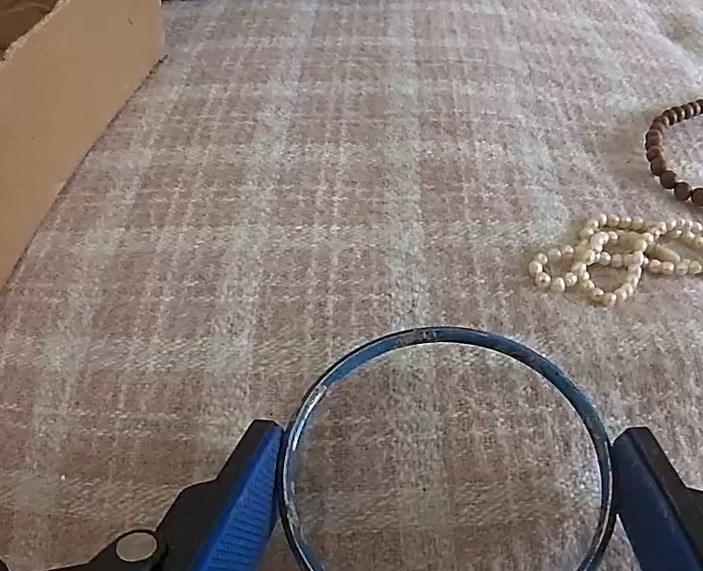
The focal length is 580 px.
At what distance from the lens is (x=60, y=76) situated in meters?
0.158

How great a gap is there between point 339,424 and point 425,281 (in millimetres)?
47

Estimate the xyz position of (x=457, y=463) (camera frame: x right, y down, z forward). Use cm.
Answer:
(2.3, 3.9, 12.2)

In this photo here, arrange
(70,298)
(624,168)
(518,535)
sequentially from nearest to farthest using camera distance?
(518,535) < (70,298) < (624,168)

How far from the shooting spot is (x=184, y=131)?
20.0 cm

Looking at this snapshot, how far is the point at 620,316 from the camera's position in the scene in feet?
0.472

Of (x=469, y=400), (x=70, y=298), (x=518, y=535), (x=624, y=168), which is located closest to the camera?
(x=518, y=535)

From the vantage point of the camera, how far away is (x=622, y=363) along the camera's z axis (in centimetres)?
13.5

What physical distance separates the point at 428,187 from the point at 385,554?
0.364 feet

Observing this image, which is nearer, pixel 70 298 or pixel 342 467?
pixel 342 467

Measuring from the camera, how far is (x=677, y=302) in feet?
0.479

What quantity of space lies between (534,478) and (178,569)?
0.080 meters

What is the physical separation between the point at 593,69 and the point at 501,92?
0.176ft

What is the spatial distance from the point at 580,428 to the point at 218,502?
8.4 cm

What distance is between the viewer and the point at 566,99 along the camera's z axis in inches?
8.32

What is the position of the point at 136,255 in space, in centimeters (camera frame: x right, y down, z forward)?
(-6.4, -0.9, 16.4)

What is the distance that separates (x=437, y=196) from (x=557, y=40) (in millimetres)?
132

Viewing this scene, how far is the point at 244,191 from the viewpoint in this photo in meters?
0.180

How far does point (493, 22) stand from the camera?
0.252m

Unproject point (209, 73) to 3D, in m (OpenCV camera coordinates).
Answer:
(-0.061, -0.087, 0.225)

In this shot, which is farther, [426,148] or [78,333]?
[426,148]

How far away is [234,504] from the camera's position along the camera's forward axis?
0.292 ft
